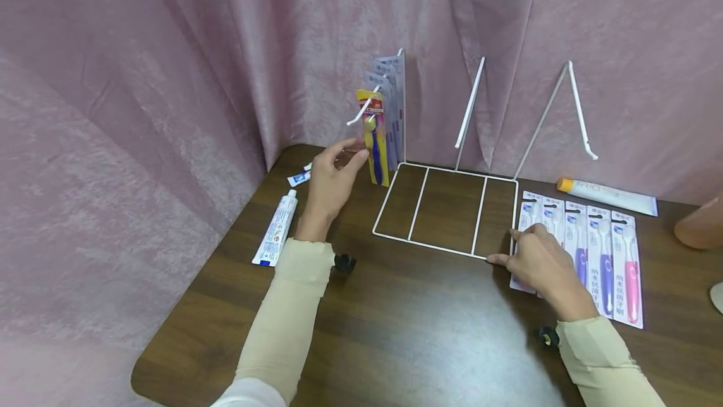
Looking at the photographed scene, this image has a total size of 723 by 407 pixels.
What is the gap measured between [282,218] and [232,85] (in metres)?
0.289

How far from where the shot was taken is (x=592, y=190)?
0.574m

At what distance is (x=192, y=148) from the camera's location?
1.719 feet

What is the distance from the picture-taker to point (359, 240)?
0.595 m

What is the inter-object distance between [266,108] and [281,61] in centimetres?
10.1

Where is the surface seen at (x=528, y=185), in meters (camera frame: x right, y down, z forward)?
(0.349, -0.042, 0.621)

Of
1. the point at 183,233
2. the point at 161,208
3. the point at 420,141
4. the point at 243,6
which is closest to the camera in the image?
the point at 243,6

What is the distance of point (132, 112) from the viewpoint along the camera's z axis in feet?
1.341

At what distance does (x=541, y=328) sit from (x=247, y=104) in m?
0.671

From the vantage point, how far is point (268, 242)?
1.956ft

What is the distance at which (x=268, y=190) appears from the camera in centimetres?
70.2

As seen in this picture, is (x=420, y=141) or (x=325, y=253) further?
(x=420, y=141)

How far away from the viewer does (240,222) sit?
2.161 feet

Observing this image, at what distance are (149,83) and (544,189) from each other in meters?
0.709

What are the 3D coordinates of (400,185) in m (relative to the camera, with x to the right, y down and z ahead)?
(0.086, -0.044, 0.662)

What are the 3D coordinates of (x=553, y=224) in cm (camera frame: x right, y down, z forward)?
(36.2, 4.4, 56.0)

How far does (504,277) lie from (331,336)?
0.310 meters

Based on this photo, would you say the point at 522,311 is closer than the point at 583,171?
Yes

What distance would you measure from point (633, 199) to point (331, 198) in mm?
572

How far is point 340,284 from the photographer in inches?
21.70

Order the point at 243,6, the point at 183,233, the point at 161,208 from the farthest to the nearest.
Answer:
1. the point at 183,233
2. the point at 161,208
3. the point at 243,6

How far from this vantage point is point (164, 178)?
1.557 ft

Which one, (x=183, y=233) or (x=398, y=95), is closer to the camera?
(x=398, y=95)
